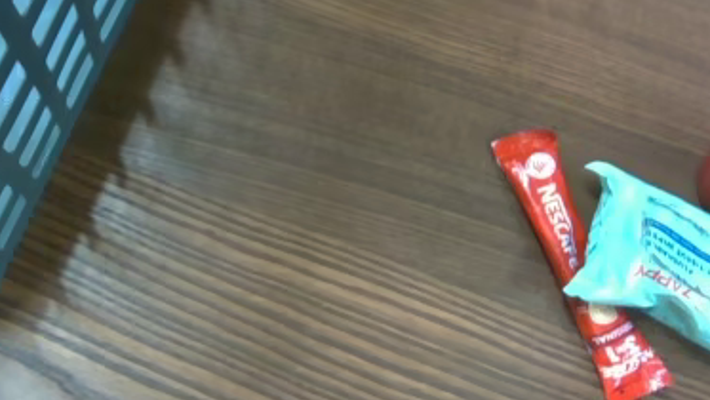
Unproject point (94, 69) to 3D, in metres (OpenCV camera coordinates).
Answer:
(-0.133, -0.066, 0.308)

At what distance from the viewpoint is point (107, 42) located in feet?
1.017

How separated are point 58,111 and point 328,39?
153mm

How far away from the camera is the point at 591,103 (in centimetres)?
37.3

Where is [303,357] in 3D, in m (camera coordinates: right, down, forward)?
(-0.027, 0.081, 0.313)

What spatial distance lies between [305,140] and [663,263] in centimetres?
19.1

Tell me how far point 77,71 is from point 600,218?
270mm

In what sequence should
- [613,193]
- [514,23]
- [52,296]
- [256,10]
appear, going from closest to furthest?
[52,296]
[613,193]
[256,10]
[514,23]

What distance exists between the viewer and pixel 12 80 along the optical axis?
222mm

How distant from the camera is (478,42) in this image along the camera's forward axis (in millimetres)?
371

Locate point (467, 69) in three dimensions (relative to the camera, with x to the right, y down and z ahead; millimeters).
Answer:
(62, -73, 366)

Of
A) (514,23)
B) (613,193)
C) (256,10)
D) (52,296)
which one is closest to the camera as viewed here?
(52,296)

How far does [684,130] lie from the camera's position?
1.238 feet

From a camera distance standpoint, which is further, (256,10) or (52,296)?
(256,10)

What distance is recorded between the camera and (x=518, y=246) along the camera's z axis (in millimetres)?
345

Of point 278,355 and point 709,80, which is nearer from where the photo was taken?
point 278,355

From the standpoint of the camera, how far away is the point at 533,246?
1.136 feet

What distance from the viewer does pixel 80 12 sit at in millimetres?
257

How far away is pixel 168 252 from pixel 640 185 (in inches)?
9.67

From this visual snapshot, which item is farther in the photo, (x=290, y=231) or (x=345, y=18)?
(x=345, y=18)

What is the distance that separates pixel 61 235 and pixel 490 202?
0.230 metres

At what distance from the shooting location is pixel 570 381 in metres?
0.331

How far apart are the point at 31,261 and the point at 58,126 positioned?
72 mm
